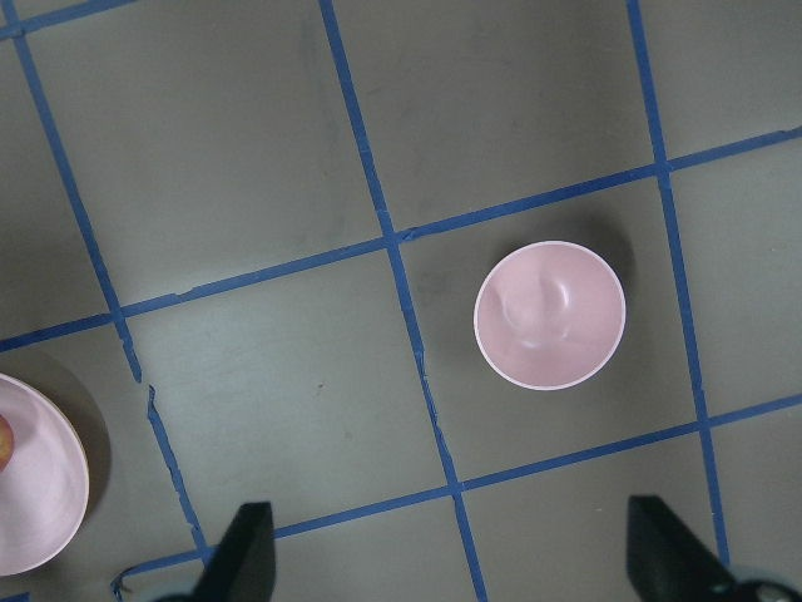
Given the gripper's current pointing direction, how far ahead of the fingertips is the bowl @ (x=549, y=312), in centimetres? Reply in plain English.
To be level with the bowl @ (x=549, y=312), the gripper must still advance 35.3 cm.
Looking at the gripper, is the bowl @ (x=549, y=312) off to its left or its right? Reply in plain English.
To reach the bowl @ (x=549, y=312), the hand has to go right.
